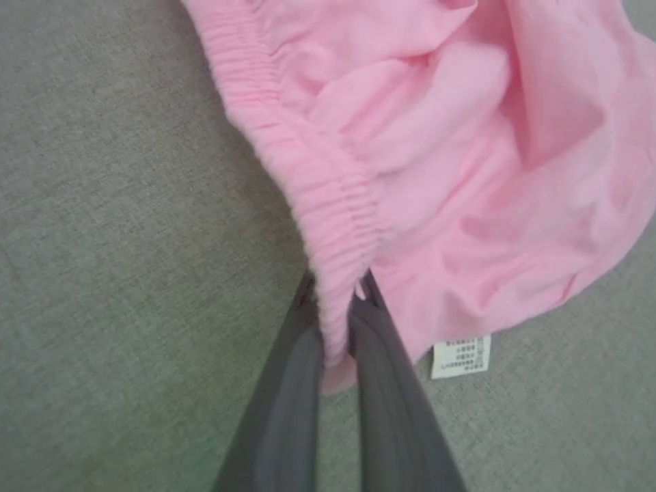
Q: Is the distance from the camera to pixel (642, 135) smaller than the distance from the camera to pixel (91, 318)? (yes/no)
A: no
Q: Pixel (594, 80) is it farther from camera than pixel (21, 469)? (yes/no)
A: yes
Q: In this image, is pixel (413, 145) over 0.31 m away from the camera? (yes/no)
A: no
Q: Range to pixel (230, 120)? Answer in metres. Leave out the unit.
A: 0.117
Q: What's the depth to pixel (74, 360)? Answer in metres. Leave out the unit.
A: 0.099
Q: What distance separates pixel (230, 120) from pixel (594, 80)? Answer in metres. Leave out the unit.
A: 0.157
